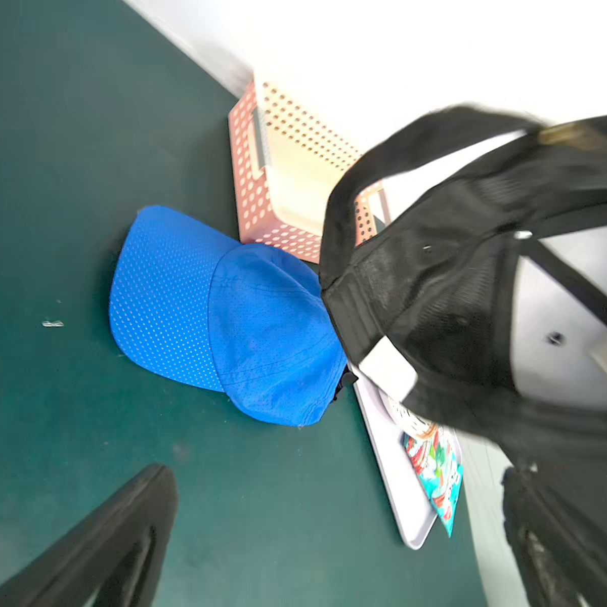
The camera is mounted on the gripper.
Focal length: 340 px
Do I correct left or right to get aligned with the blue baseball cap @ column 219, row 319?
left
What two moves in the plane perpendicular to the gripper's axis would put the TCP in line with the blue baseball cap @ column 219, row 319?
11.4 cm left; 8.2 cm down
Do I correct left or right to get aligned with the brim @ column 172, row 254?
left
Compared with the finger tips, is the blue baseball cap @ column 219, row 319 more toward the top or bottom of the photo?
top
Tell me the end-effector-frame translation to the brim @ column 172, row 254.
15.3 cm left; 2.5 cm down; 23.7 cm forward
